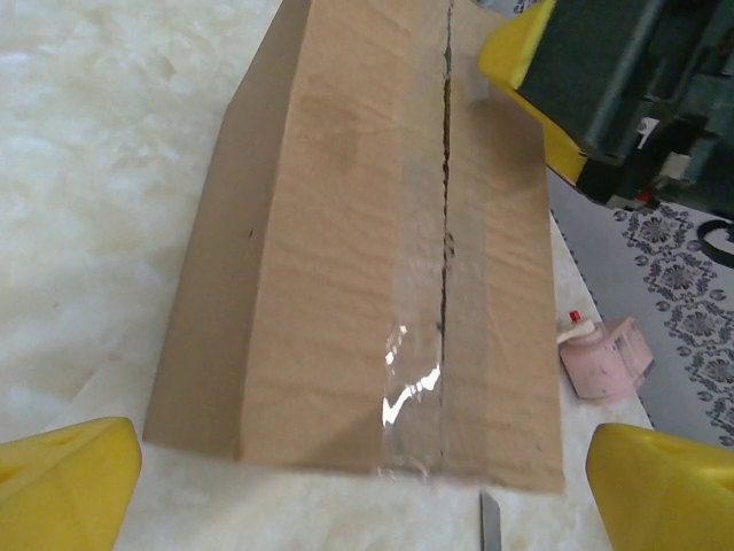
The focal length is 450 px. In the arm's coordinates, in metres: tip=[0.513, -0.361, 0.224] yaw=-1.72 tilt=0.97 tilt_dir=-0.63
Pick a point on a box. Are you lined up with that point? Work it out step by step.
Box: at (362, 326)
Spot straight below the gripper: (292, 445)
Gap right in the image: about 0.021 m
Gap up in the image: about 0.035 m
Image right, in the arm's axes = (cos(yaw), sin(yaw)) = (cos(-1.72), sin(-1.72)) = (-0.149, -0.989)
Image up, in the arm's axes = (-sin(yaw), cos(yaw)) = (0.989, -0.149)
Move = gap right * image right + gap up * image up = 0.021 * (-0.149, -0.989) + 0.035 * (0.989, -0.149) = (0.031, -0.026) m
New position = tip + move = (0.513, -0.361) + (0.031, -0.026) = (0.544, -0.387) m
Distance to move = sqrt(0.031^2 + (-0.026)^2) = 0.040 m
Lined up (within 0.02 m)? 0.040 >= 0.02, so no
